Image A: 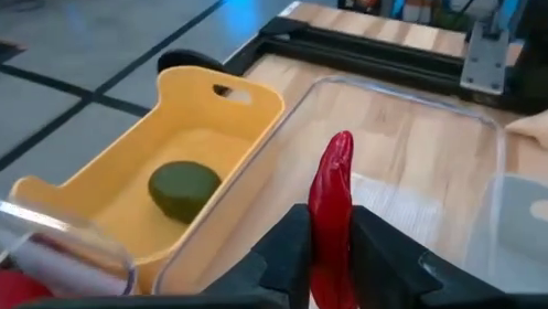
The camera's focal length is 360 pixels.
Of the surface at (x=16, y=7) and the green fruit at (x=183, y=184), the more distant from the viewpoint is the surface at (x=16, y=7).
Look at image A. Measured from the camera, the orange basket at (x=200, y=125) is 40.7 centimeters away.
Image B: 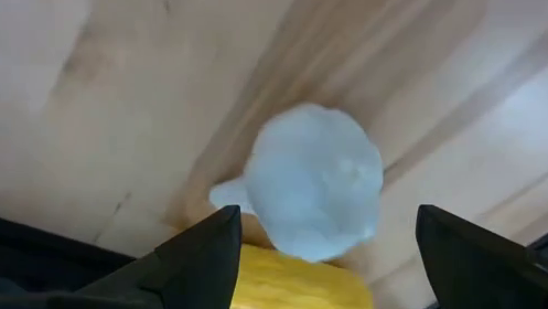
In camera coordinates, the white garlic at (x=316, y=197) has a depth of 12.0 centimeters.
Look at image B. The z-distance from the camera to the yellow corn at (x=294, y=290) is 18.0 centimeters.
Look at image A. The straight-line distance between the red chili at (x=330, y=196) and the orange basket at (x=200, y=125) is 32.8 centimeters.
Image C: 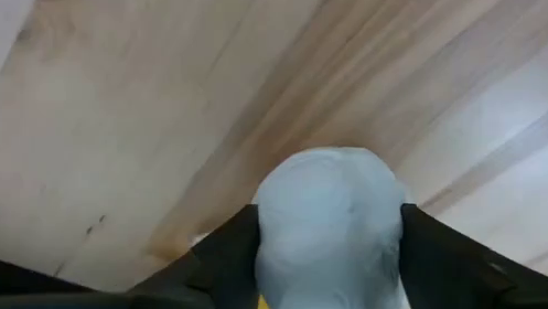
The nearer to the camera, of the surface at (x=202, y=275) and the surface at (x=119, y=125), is the surface at (x=202, y=275).
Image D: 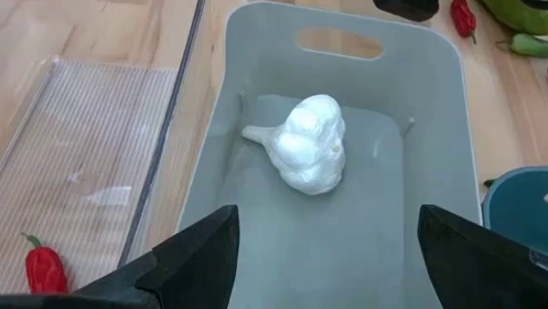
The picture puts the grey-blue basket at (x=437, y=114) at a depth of 20.7 centimeters.
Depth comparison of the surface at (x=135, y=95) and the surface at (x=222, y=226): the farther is the surface at (x=135, y=95).
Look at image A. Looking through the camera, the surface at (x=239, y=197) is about 30.1 centimeters away.
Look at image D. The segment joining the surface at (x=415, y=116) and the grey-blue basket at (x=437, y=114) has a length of 2.6 centimeters.
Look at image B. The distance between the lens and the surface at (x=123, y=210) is 16.5 centimeters.
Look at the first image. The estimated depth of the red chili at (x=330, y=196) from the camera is 9.7 centimeters.
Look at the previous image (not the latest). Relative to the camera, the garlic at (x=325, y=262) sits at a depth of 8.5 centimeters.
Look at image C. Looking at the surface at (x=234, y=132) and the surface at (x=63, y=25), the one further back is the surface at (x=234, y=132).
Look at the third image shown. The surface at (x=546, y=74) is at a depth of 10.7 centimeters.
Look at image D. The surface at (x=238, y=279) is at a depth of 21.0 centimeters.
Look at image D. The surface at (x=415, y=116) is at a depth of 23.3 centimeters.
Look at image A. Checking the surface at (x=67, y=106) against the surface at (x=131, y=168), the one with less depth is the surface at (x=131, y=168).
